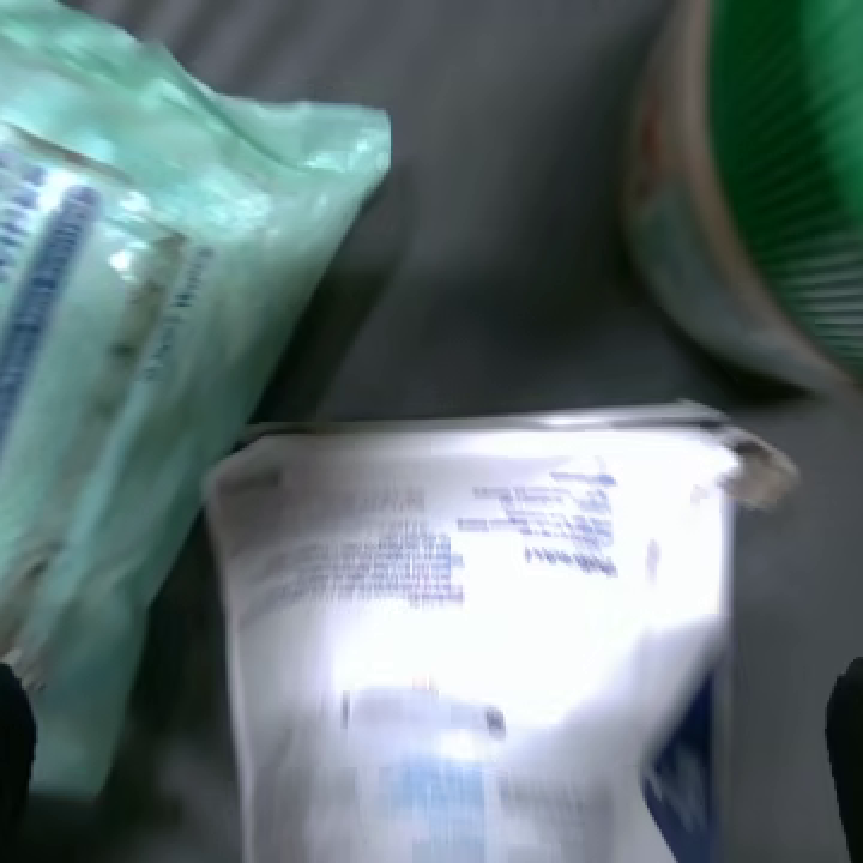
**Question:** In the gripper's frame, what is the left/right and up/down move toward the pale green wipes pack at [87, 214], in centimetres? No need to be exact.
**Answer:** 5 cm to the left and 5 cm up

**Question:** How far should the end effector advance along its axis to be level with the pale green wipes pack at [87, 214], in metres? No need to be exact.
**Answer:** about 0.04 m

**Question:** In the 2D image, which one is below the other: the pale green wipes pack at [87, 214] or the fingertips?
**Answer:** the fingertips

